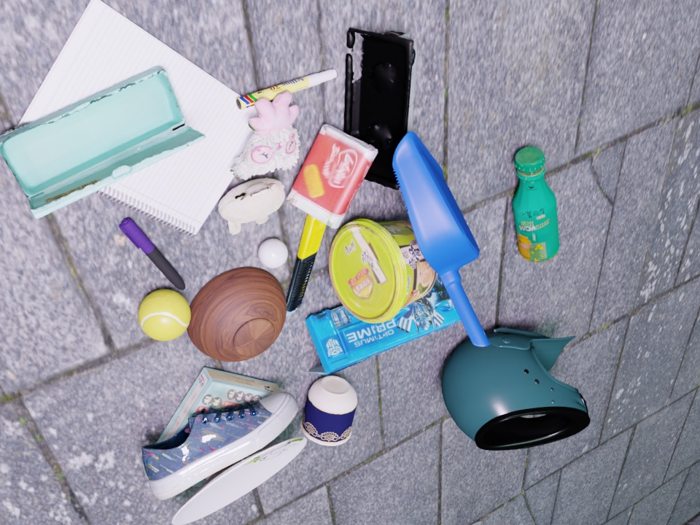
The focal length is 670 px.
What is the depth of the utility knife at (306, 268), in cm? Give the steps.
Opposite edges: (316, 219), (288, 312)
Real size across the line of sight: about 13.8 cm
Size in the image = sqrt((316 - 288)^2 + (312 - 219)^2) = 97 px
Depth = focal length * real size / size in the image = 670 * 13.8 / 97 = 95.3 cm
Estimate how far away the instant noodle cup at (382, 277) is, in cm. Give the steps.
Opposite edges: (329, 273), (436, 273)
Real size across the line of sight: about 15.1 cm
Size in the image = 436 - 329 = 107 px
Depth = focal length * real size / size in the image = 670 * 15.1 / 107 = 94.6 cm
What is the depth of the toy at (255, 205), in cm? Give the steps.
Opposite edges: (221, 216), (283, 185)
Real size across the line of sight: about 8.6 cm
Size in the image = sqrt((283 - 221)^2 + (216 - 185)^2) = 69 px
Depth = focal length * real size / size in the image = 670 * 8.6 / 69 = 83.5 cm
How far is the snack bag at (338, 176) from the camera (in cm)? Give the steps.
Opposite edges: (351, 136), (311, 216)
Real size across the line of sight: about 11.5 cm
Size in the image = sqrt((351 - 311)^2 + (216 - 136)^2) = 89 px
Depth = focal length * real size / size in the image = 670 * 11.5 / 89 = 86.6 cm
